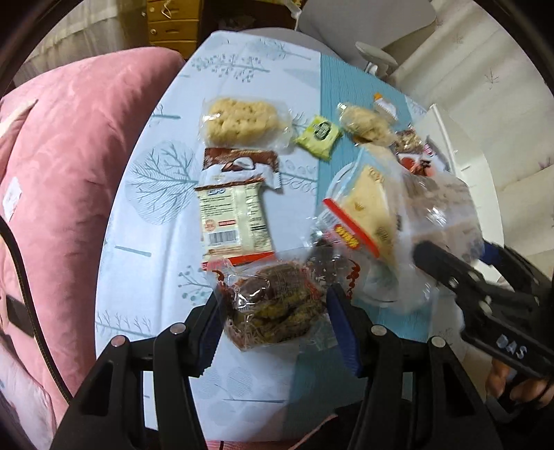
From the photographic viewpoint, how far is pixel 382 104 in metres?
0.26

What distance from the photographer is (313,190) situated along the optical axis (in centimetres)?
24.3

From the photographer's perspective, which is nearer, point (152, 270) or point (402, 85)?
point (152, 270)

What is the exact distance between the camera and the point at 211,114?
0.20 meters

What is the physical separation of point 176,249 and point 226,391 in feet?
0.51

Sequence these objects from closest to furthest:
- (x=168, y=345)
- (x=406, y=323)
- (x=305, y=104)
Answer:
(x=168, y=345)
(x=406, y=323)
(x=305, y=104)

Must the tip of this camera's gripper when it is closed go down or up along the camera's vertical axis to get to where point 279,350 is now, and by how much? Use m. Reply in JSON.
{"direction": "down", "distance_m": 0.083}

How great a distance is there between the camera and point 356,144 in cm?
27.6

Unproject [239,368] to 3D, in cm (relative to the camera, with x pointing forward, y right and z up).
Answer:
(18.1, -3.7, -13.3)

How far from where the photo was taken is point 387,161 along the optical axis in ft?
0.89

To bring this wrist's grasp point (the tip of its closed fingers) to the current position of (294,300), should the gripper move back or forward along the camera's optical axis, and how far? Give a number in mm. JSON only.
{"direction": "back", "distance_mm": 24}

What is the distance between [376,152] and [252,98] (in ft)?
0.63

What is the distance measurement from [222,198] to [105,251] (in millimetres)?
138

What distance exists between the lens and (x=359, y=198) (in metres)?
0.23

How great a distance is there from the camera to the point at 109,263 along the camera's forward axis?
16.8 centimetres

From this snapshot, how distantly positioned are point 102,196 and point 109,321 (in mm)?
329

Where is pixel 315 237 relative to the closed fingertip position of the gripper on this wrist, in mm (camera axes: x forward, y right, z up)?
(95, 43, 33)

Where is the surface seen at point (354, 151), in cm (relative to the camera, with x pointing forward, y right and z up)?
(27.6, 11.2, 12.1)

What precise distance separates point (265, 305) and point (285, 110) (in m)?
0.26

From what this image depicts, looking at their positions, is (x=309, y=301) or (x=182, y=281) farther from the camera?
(x=182, y=281)

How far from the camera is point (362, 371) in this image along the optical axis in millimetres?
61

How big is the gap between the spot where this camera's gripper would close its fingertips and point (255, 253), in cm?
7.1

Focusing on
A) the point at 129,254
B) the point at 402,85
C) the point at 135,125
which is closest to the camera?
the point at 129,254

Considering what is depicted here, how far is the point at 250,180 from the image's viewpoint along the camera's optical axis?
20.3 centimetres

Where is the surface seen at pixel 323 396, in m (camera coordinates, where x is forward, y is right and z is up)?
(0.193, 0.055, -0.187)

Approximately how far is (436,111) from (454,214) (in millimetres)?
300

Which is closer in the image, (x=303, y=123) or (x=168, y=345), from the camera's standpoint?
(x=168, y=345)
